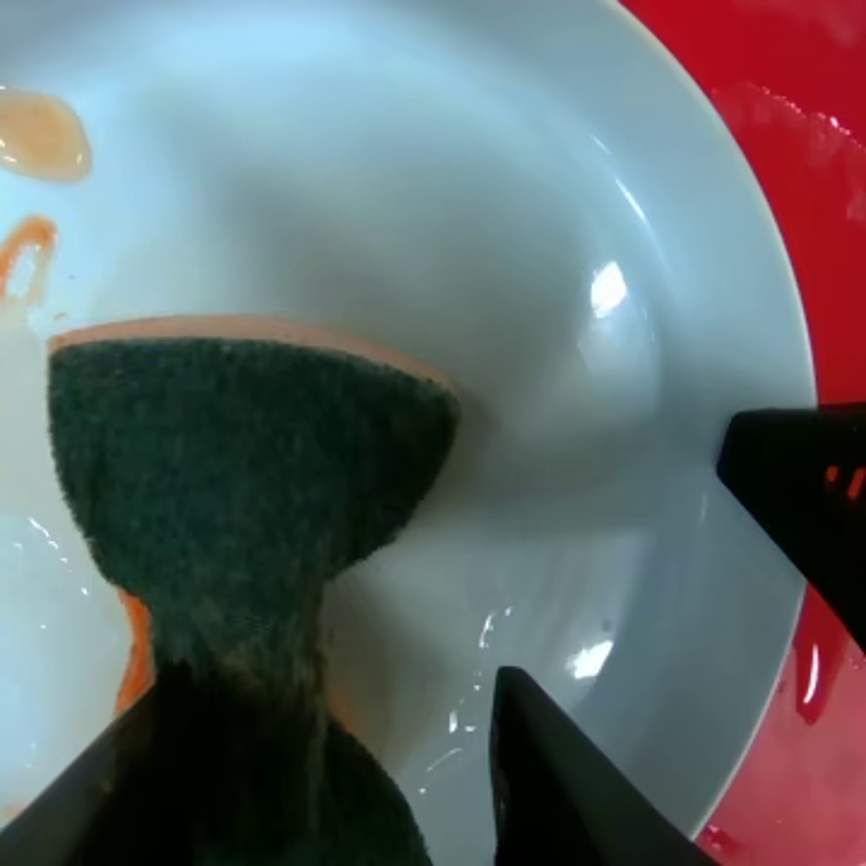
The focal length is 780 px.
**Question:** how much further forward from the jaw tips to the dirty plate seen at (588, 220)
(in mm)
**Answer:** 82 millimeters from the fingertips.

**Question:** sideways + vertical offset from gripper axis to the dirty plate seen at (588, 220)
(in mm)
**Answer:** Correction is 47 millimeters to the right and 44 millimeters up.

